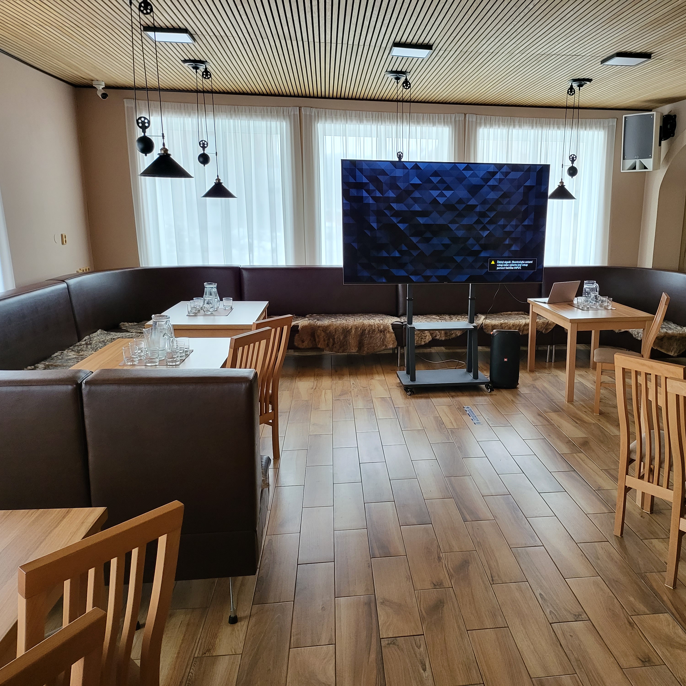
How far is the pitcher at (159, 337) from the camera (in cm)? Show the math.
Edges: (154, 314), (158, 360)
Physical span ~ 28.8 cm
Apparent span = sqrt((158 - 154)**2 + (360 - 314)**2) = 46 px
Focal length ~ 630 px
Depth = focal length * physical span / apparent span = 630 * 28.8 / 46 = 394.4 cm
